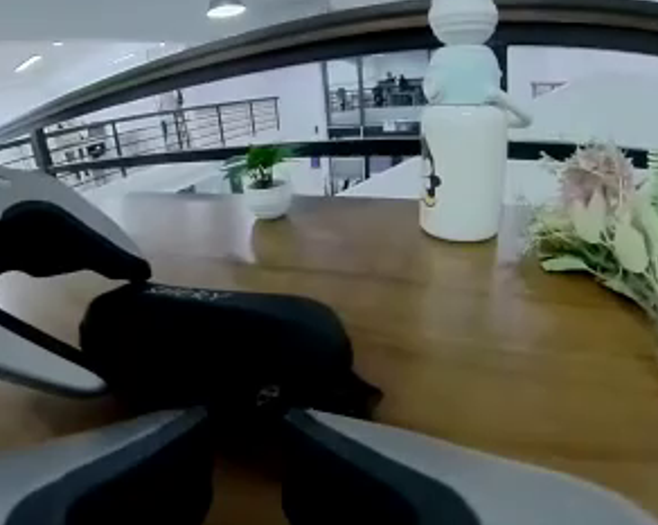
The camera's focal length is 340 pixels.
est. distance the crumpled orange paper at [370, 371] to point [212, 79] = Not visible.
